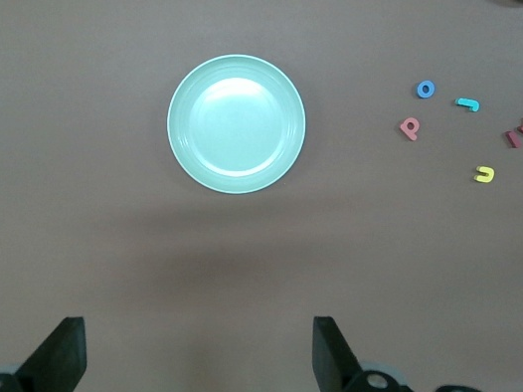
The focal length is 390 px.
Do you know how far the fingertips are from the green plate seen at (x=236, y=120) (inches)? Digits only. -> 17.0
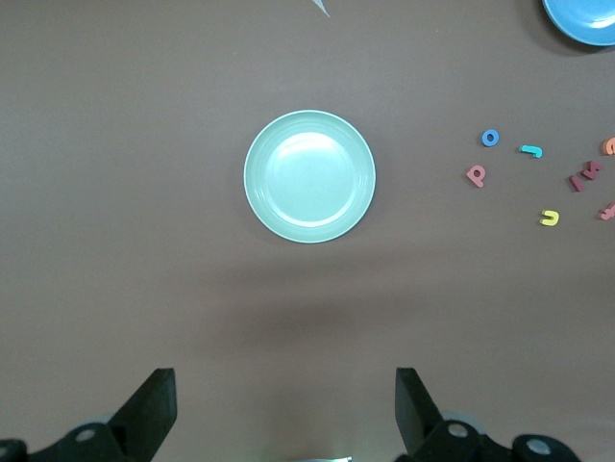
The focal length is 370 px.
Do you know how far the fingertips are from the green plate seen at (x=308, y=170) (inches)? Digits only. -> 17.4
